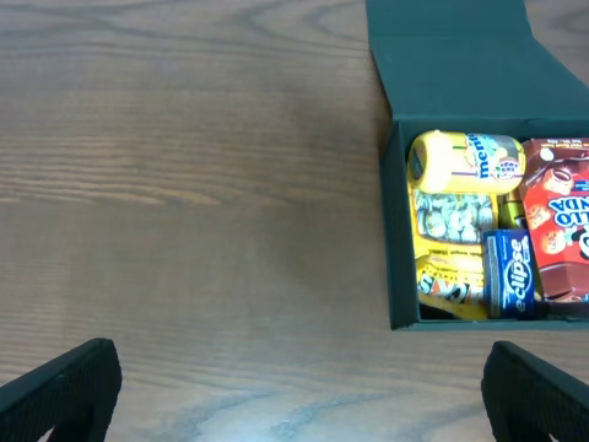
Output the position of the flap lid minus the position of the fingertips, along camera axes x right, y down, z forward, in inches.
(7.1, -8.0, 13.1)
